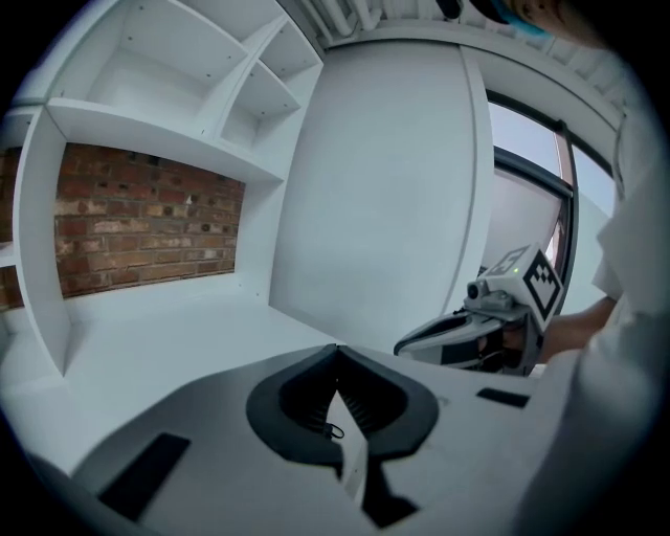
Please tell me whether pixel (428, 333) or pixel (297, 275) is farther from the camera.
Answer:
It's pixel (297, 275).
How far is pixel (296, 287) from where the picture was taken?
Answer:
Maybe 37.8 inches.
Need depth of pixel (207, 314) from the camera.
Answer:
Somewhere near 18.0 inches.
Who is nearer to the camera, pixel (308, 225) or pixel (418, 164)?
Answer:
Pixel (418, 164) is nearer.
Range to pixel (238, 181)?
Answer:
Estimated at 25.7 inches.
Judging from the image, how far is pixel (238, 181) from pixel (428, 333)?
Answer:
Around 35.9 inches.
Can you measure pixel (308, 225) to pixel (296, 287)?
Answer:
Around 15.1 inches.
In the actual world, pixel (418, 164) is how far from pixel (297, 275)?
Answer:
~35.2 inches
